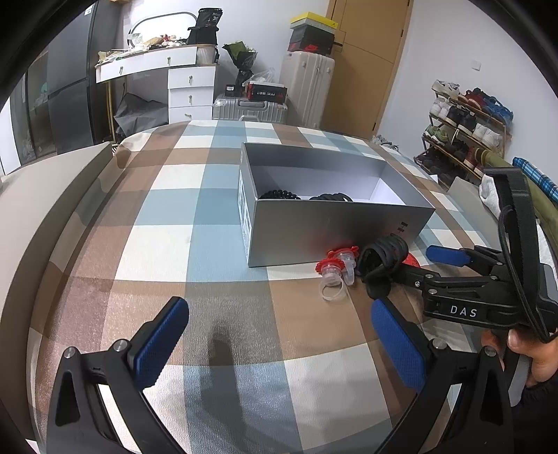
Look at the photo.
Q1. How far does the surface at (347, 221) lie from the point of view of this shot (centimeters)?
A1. It's roughly 15.6 centimeters from the lens.

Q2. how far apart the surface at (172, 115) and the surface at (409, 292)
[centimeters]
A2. I get 169.8 centimeters.

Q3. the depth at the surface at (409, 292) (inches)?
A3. 7.0 inches from the camera.

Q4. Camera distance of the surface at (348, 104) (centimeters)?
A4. The depth is 180.9 centimeters.

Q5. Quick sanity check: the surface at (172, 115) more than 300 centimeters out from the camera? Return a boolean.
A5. false

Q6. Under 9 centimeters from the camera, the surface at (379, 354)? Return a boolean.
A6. false

